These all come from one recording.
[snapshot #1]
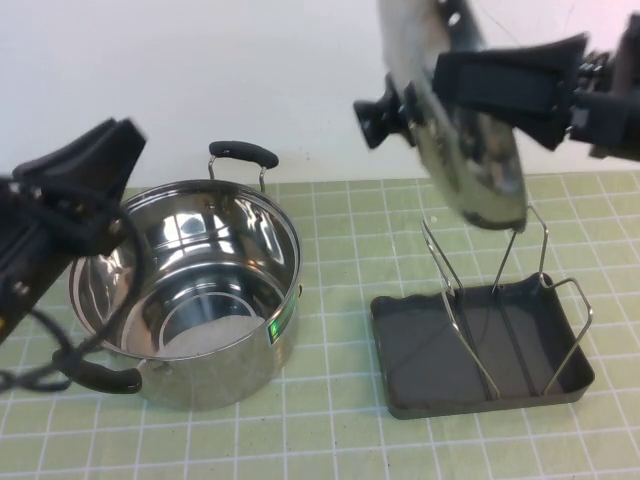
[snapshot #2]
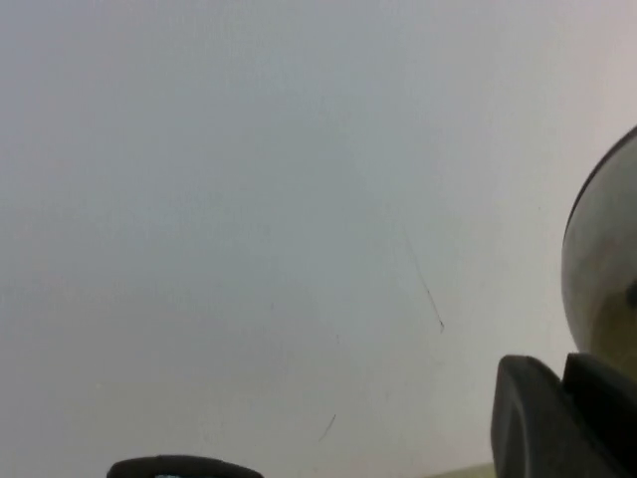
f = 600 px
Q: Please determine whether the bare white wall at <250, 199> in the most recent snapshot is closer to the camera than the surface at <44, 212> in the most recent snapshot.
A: no
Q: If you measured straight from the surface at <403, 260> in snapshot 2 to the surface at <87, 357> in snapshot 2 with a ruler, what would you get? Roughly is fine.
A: 25 cm
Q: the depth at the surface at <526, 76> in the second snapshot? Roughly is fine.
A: 44 cm
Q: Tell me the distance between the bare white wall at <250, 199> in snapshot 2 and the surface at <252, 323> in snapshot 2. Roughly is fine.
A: 10 cm
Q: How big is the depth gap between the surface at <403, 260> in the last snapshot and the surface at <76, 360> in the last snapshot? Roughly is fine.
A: 10 cm
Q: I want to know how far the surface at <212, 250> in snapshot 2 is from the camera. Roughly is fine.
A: 41 cm
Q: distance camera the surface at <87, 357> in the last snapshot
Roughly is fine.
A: 39 cm
